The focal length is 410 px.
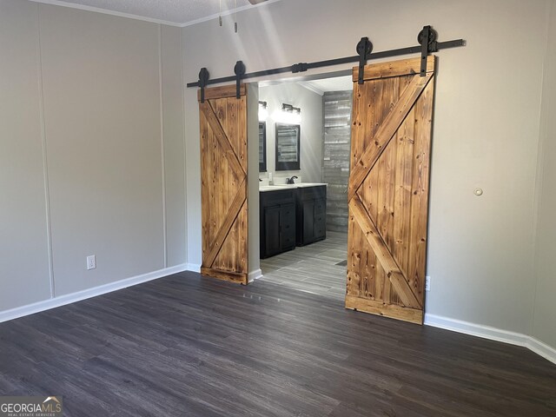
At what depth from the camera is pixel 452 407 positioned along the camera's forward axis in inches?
84.7

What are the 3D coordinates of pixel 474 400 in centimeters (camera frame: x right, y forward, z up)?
(107, 222, -105)

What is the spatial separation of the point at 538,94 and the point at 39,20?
383cm

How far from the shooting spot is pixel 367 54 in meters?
3.31

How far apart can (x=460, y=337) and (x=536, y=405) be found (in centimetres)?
83

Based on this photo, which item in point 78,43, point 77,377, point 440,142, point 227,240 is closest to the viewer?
point 77,377

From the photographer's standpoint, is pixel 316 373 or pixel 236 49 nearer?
pixel 316 373

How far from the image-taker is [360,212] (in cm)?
346

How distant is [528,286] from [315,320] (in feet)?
5.12

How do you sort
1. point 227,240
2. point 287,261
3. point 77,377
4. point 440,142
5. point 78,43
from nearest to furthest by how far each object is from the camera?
1. point 77,377
2. point 440,142
3. point 78,43
4. point 227,240
5. point 287,261

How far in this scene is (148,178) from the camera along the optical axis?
4.30 meters

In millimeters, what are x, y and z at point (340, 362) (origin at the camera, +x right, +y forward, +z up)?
(406, 2623, -994)

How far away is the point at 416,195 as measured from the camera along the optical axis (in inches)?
125

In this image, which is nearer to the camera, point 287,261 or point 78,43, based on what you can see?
point 78,43

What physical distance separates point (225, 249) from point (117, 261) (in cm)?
109

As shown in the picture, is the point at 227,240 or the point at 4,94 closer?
the point at 4,94

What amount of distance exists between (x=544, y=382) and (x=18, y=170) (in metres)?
3.99

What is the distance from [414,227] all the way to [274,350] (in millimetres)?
1443

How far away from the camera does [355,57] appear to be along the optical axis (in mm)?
3373

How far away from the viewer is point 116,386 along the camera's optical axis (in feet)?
7.70

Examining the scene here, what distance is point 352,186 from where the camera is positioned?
11.4ft

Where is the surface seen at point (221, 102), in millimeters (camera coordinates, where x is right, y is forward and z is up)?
(-588, 4270, 1108)

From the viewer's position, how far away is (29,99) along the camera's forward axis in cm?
333
